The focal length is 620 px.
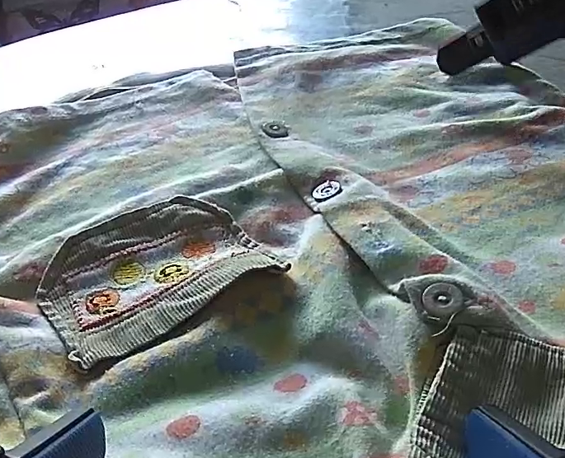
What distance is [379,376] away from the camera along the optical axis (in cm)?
17.3

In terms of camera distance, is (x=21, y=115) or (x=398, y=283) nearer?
(x=398, y=283)

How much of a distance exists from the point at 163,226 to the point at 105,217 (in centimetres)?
2.7

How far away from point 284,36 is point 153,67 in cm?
10.1

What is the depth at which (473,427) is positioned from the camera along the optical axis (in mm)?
136

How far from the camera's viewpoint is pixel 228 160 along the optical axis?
0.969 ft

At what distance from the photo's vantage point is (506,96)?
31.8cm

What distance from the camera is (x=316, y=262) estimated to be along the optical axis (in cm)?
21.5

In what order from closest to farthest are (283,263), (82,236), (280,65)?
(283,263) < (82,236) < (280,65)

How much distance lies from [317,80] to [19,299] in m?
0.22

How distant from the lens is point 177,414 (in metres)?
0.17

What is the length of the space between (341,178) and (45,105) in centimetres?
19.3

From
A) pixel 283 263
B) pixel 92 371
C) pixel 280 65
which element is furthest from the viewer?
pixel 280 65

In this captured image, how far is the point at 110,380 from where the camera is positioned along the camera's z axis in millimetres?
181

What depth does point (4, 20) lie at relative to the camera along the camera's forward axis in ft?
4.95

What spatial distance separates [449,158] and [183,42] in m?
0.25

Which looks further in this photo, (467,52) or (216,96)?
(216,96)

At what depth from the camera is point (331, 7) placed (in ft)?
1.67

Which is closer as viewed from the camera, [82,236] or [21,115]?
[82,236]

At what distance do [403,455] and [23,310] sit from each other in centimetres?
14.0

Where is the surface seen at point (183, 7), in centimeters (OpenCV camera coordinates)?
(-9.2, -20.8, 54.2)

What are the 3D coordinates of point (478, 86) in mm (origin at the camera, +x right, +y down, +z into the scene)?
(112, -83, 335)

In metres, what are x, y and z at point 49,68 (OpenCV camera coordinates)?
(-0.179, -0.125, 0.437)
